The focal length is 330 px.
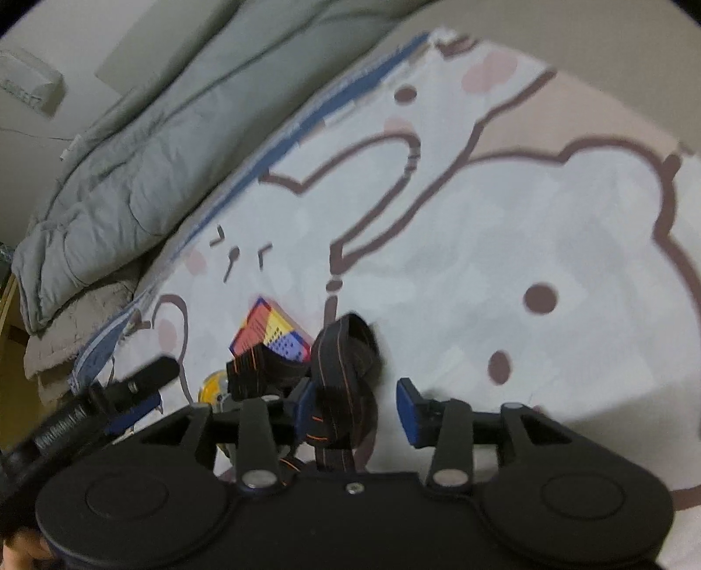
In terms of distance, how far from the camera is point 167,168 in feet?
1.50

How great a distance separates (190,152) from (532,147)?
49.4 centimetres

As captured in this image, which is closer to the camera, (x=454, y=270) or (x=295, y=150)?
(x=454, y=270)

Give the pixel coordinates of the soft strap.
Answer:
(346, 373)

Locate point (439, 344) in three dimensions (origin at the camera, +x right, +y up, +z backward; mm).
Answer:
(49, -24, -189)

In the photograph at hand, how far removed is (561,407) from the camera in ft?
0.44

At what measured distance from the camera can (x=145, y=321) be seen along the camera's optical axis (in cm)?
39.6

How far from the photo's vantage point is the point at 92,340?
1.606 feet

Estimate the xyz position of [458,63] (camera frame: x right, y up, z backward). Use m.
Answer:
(0.100, 0.239, -0.249)

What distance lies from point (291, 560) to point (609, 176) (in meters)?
0.23

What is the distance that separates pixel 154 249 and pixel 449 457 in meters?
0.70

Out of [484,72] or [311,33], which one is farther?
[311,33]

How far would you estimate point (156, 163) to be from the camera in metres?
0.47

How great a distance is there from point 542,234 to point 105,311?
2.325ft

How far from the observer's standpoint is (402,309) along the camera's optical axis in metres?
0.21

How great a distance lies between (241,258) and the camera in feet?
1.04

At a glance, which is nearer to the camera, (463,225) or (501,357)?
(501,357)

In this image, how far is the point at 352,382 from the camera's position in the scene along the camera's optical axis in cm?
15.3
